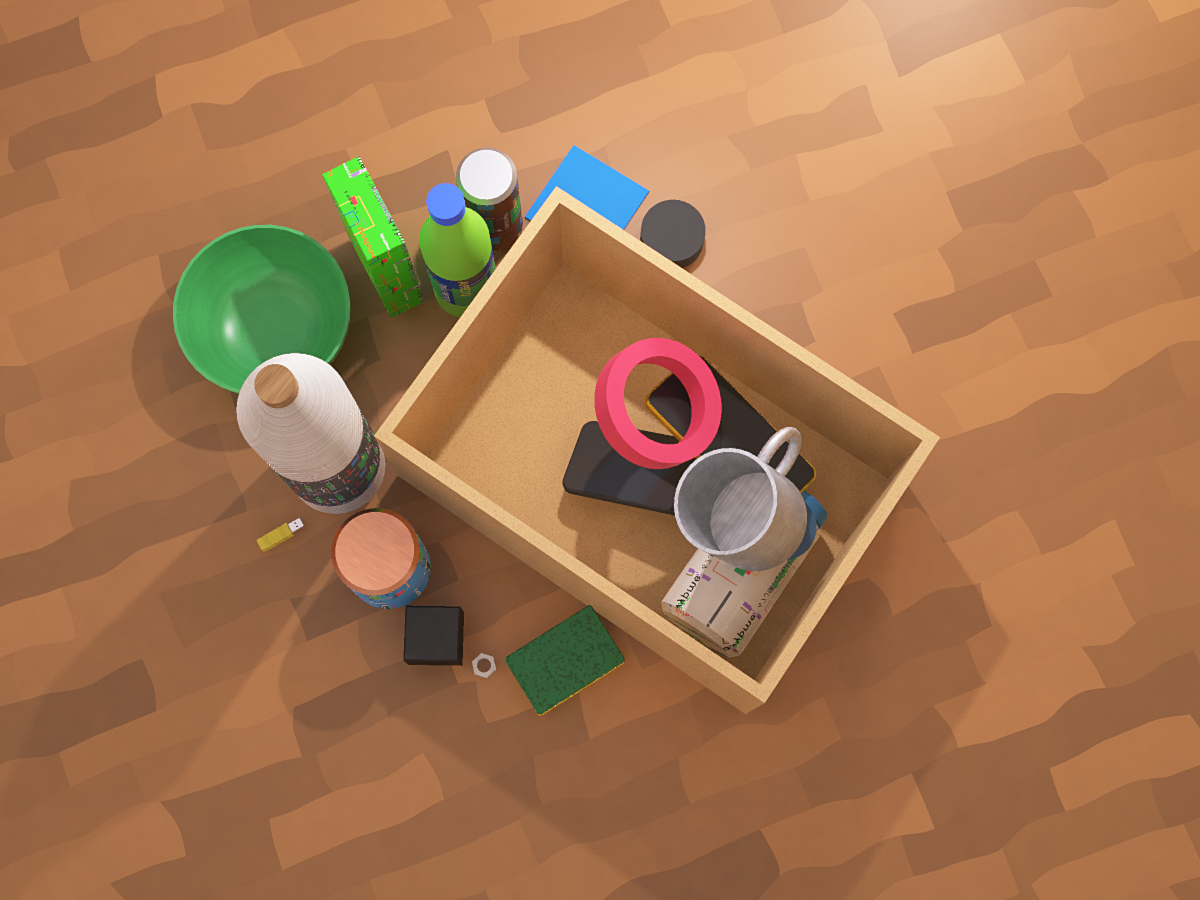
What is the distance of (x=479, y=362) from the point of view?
151.9cm

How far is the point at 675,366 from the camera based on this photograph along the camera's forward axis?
1.438m

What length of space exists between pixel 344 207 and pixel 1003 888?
0.813 metres

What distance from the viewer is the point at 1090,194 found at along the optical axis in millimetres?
1606

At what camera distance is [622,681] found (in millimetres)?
1510

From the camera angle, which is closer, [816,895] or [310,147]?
[816,895]

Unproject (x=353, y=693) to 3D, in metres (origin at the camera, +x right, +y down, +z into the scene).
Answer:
(-0.219, 0.216, 1.507)

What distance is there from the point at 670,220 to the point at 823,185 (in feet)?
0.508

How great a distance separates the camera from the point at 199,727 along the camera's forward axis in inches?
59.07

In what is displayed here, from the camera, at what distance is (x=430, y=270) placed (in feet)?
4.823

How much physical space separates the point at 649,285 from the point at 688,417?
121 mm

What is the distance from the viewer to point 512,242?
1.581 metres

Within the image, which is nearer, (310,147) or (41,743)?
(41,743)

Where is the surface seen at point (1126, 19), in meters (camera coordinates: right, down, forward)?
(0.509, -0.416, 1.642)

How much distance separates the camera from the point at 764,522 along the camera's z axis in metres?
1.407

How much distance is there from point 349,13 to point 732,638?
708mm

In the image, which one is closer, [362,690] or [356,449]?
[356,449]
